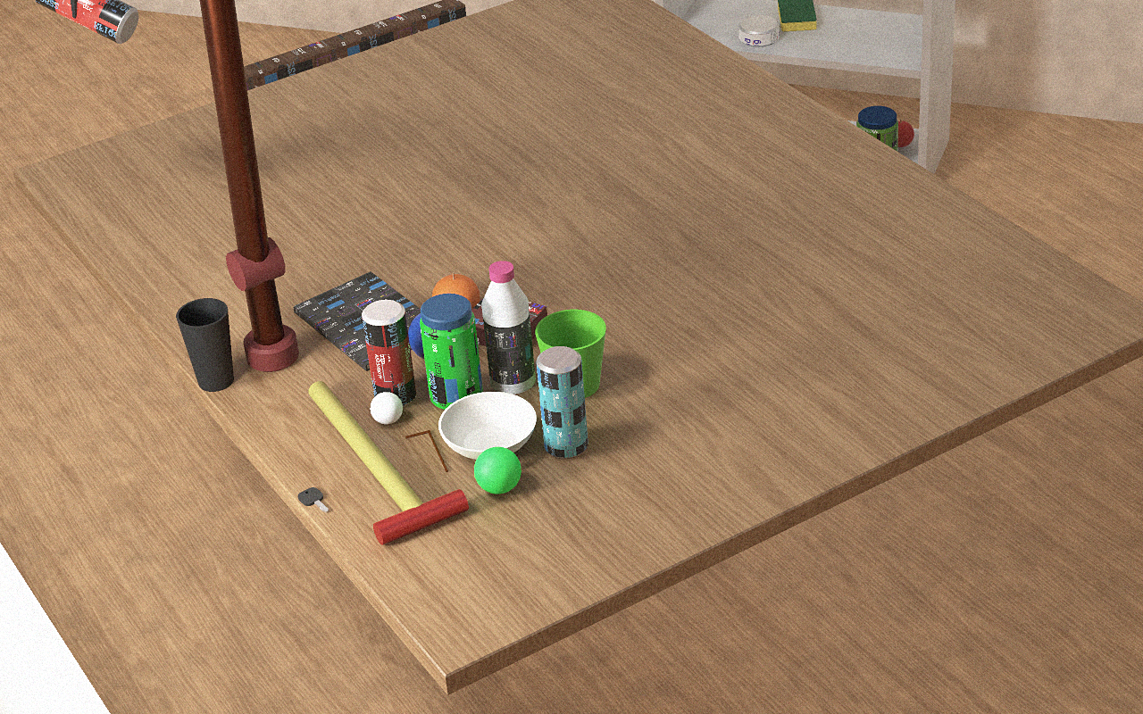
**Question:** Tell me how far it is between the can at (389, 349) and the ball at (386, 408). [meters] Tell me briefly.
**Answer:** About 0.07m, straight-line.

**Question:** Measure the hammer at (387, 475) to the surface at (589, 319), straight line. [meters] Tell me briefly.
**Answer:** ~0.33m

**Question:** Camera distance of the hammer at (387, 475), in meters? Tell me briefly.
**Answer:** About 2.46m from the camera.

